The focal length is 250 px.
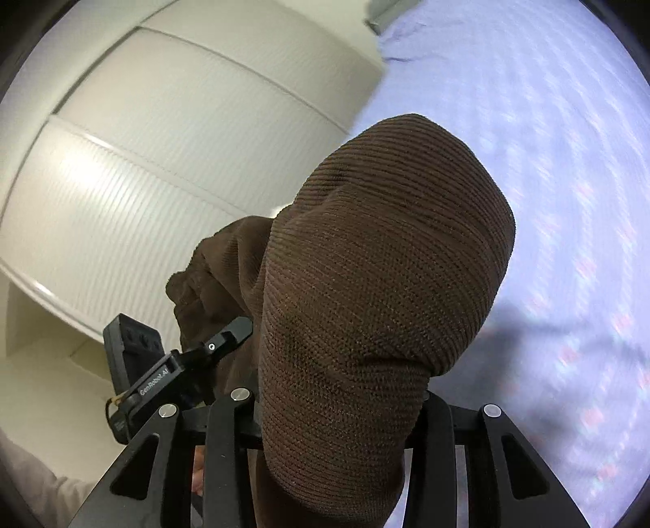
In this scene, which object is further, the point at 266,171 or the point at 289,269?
the point at 266,171

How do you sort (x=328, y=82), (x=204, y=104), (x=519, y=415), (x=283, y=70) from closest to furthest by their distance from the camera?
(x=519, y=415) → (x=204, y=104) → (x=283, y=70) → (x=328, y=82)

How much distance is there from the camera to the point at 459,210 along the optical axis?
0.057 meters

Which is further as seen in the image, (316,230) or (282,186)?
(282,186)

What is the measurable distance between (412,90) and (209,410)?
848mm

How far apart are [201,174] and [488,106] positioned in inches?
50.89

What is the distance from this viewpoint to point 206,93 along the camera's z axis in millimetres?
1054

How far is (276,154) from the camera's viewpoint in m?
1.343

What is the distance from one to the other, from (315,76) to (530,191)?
6.104 feet

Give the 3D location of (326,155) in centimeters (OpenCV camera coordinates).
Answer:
(-2.5, -81.6, 151.9)

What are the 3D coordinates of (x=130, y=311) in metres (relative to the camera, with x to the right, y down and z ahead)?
(-1.022, 0.168, 0.969)

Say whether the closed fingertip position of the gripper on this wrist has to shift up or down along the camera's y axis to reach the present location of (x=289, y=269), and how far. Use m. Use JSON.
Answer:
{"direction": "up", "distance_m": 0.039}

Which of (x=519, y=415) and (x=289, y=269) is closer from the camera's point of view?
(x=289, y=269)

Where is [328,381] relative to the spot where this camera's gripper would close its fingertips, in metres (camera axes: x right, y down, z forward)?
(-0.001, -0.013, -0.075)

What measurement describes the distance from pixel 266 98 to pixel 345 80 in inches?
29.29

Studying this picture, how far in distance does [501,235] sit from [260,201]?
1396 mm

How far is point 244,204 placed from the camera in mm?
1268

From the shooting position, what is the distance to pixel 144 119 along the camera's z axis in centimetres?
87.8

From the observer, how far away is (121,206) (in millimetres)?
891

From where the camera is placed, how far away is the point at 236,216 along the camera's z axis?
124.5cm

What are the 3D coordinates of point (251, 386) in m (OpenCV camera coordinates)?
(-0.029, 0.040, 0.084)

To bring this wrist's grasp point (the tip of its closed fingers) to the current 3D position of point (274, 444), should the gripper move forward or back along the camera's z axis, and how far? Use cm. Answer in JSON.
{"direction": "back", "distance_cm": 7.2}

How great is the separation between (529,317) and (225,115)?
160.6 cm

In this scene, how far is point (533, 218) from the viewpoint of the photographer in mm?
206

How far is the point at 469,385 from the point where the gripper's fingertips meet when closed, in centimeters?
17.2

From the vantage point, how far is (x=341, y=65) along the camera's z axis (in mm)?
1496

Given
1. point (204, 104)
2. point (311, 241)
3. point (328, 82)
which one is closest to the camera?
point (311, 241)
